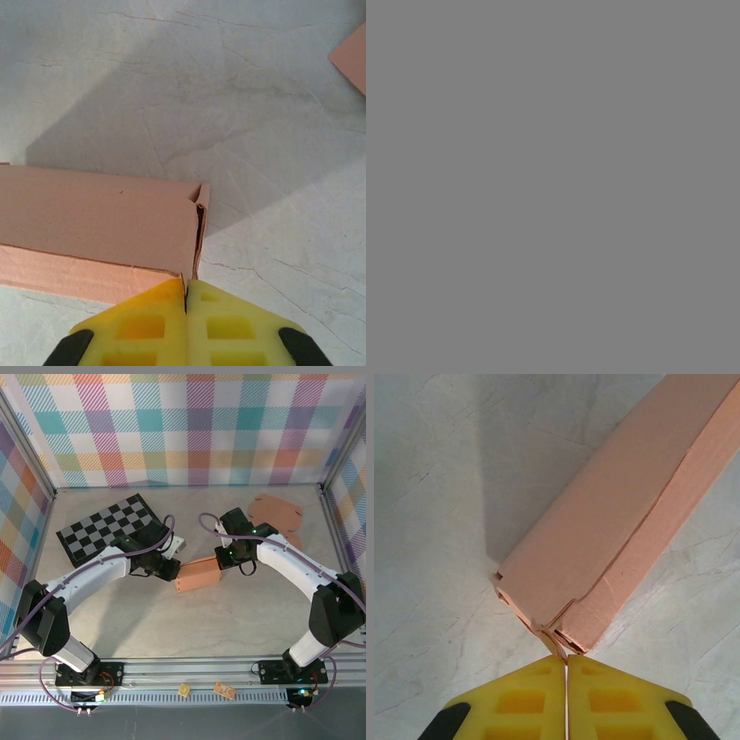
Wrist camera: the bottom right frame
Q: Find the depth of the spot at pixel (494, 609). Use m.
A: Roughly 0.209 meters
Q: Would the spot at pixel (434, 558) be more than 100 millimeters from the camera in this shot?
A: Yes
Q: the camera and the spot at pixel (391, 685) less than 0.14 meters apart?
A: No
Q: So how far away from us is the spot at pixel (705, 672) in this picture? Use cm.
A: Roughly 25.1 centimeters
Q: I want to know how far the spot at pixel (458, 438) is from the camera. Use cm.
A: Roughly 20.1 centimeters
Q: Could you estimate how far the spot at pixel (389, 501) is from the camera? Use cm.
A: Roughly 19.3 centimeters
